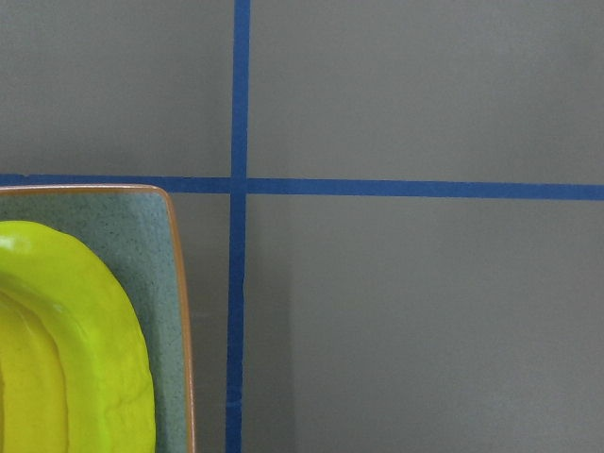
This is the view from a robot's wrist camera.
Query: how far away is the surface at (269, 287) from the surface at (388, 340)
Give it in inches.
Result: 3.3 in
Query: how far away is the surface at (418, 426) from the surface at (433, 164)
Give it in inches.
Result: 6.7 in
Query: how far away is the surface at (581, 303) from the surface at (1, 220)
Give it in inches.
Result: 13.7 in
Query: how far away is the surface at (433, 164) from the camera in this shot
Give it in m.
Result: 0.284 m
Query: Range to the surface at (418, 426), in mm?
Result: 282 mm
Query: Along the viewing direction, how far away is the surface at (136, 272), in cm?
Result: 23.1 cm
